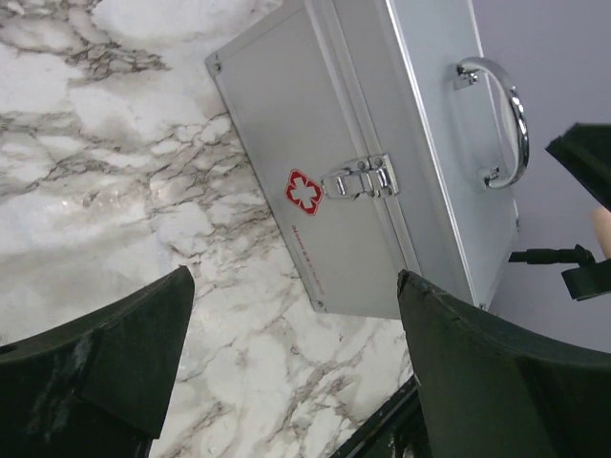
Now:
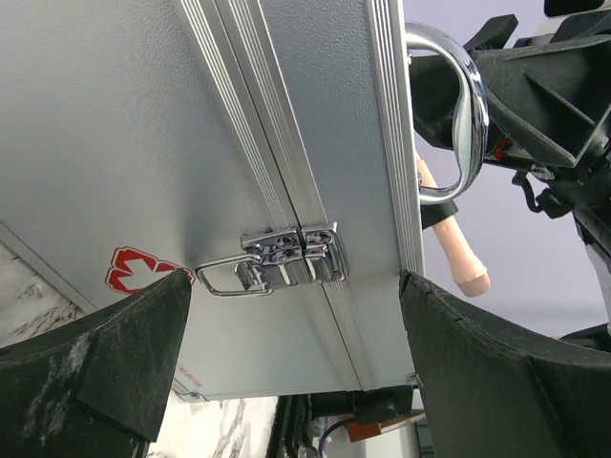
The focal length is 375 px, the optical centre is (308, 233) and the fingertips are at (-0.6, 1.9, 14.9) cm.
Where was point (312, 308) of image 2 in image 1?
[381, 221]
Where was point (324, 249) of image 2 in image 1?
[379, 169]
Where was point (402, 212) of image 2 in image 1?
[418, 146]
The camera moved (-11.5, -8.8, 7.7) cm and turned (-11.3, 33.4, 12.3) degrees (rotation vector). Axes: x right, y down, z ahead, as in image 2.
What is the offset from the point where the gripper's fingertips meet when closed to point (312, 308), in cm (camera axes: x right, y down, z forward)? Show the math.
In image 1: (381, 221)
Lens distortion: small
Corrected for the turn = (381, 221) rotated by (11.3, -33.4, -12.3) degrees = (140, 149)
Shift in x = 140 - 312 = -172 px
Pixels from centre = 140 - 308 = -168 px
Depth = (focal length · move right - pixels from centre · move ahead) / shift = (375 · (-11.5) - (-168) · 7.7) / (-172) = (-4312.5 - (-1293.6)) / (-172) = -3018.9 / (-172) = 17.6 cm
Right of the camera = (x - centre x) · depth / focal length = (312 - 308) · 17.6 / 375 = 0.2 cm
Down from the camera = (y - centre y) · depth / focal length = (308 - 233) · 17.6 / 375 = 3.5 cm
From the fingertips = (right, down, depth) - fingertips = (0.2, 3.5, 17.6) - (-0.6, 1.9, 14.9) = (0.8, 1.6, 2.7) cm
Between the fingers? no
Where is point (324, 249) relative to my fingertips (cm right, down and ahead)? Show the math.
In image 1: (379, 169)
Lens distortion: small
Corrected for the turn = (379, 169) rotated by (11.3, -33.4, -12.3) degrees = (122, 89)
Shift in x = 122 - 324 = -202 px
Pixels from centre = 122 - 308 = -186 px
Depth = (focal length · move right - pixels from centre · move ahead) / shift = (375 · (-11.5) - (-186) · 7.7) / (-202) = (-4312.5 - (-1432.2)) / (-202) = -2880.3 / (-202) = 14.3 cm
Right of the camera = (x - centre x) · depth / focal length = (324 - 308) · 14.3 / 375 = 0.6 cm
Down from the camera = (y - centre y) · depth / focal length = (249 - 233) · 14.3 / 375 = 0.6 cm
From the fingertips = (right, down, depth) - fingertips = (0.6, 0.6, 14.3) - (-0.6, 1.9, 14.9) = (1.2, -1.3, -0.6) cm
Between the fingers? maybe
